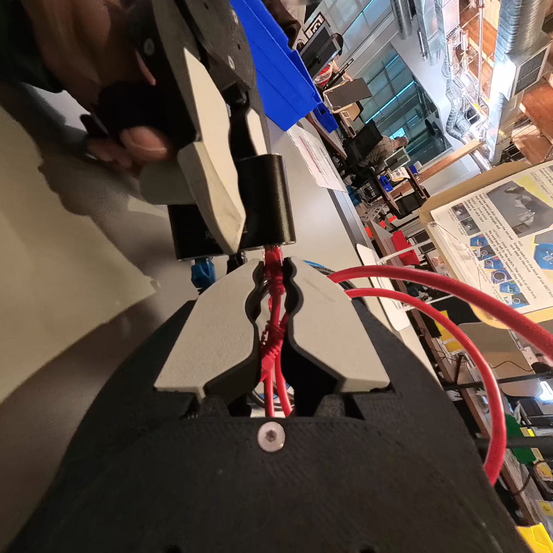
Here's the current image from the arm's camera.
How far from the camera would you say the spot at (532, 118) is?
407.0 cm
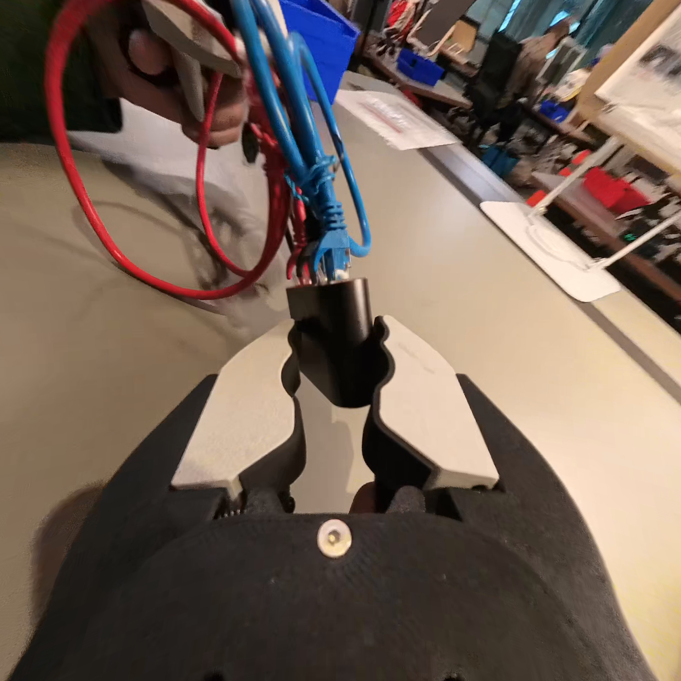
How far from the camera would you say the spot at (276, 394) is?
8.5 cm
